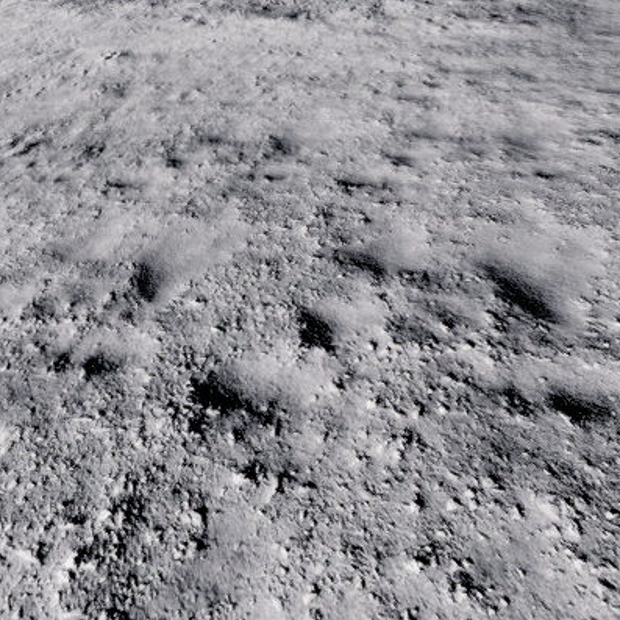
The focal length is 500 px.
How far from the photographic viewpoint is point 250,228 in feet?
21.7

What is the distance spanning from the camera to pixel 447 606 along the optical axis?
2684mm

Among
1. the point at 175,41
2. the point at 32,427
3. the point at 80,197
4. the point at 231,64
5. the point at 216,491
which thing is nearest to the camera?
the point at 216,491

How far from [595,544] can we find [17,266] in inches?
276

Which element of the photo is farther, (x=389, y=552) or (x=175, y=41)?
(x=175, y=41)

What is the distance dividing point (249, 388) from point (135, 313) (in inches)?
75.1

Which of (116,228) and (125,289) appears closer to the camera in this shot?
(125,289)

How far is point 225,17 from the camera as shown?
63.9 ft

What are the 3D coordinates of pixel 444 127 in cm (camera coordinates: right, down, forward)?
(244, -332, 852)

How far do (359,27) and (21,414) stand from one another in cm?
1552

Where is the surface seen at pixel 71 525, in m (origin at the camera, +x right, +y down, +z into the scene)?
(-1.50, 1.36, 3.66)

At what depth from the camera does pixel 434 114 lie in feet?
29.8

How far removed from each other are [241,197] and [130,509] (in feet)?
15.9

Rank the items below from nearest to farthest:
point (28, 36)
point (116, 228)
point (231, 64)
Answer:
point (116, 228), point (231, 64), point (28, 36)

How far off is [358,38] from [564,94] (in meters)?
7.95

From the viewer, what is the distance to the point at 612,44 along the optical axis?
11.0 meters

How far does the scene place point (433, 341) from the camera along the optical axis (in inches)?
169

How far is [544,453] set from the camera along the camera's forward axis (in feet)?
10.5

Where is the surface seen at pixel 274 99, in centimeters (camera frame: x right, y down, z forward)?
(-80, -491, 1140)

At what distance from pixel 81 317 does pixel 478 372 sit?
4137 millimetres

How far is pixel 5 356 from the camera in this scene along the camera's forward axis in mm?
5413

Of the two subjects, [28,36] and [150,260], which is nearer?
[150,260]

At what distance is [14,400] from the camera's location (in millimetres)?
4836
